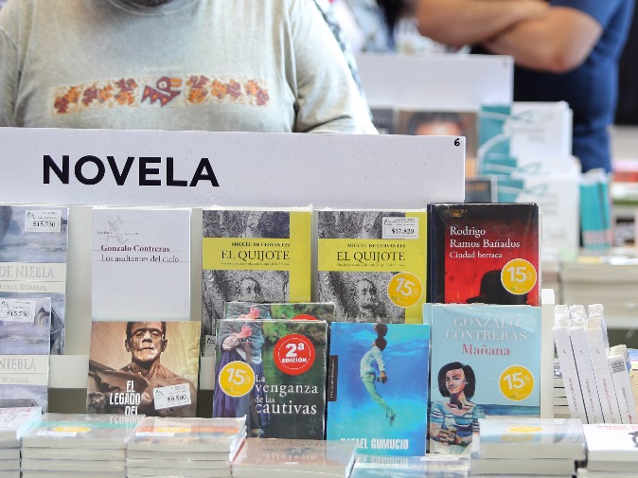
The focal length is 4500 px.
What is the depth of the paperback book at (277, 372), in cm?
667.7
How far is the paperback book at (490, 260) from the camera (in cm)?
673.8
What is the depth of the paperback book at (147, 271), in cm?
673.4
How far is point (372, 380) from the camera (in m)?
6.68
